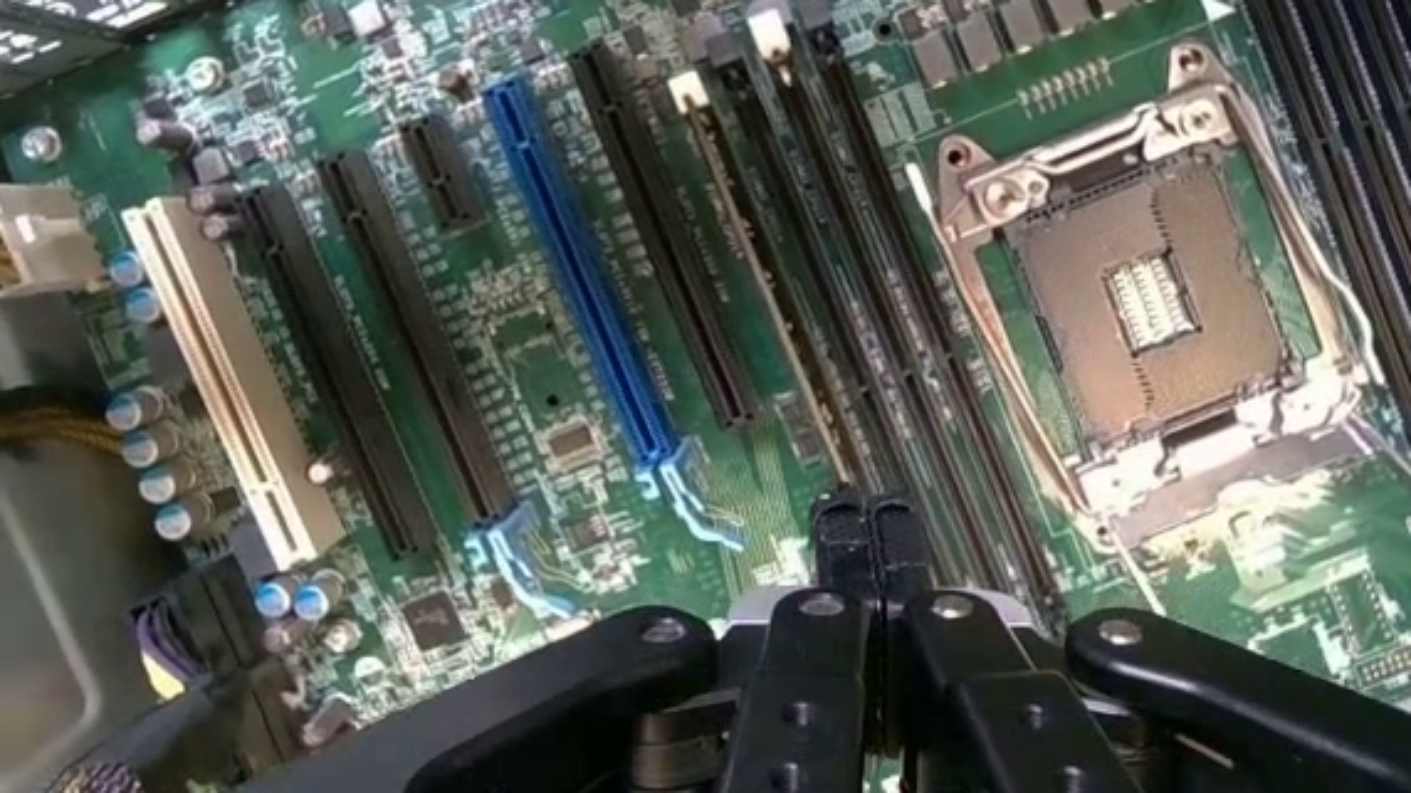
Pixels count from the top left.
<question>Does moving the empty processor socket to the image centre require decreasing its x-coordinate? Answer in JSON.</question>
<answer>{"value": "yes"}</answer>
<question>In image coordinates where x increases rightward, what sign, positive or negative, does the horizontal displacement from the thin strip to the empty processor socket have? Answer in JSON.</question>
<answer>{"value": "positive"}</answer>
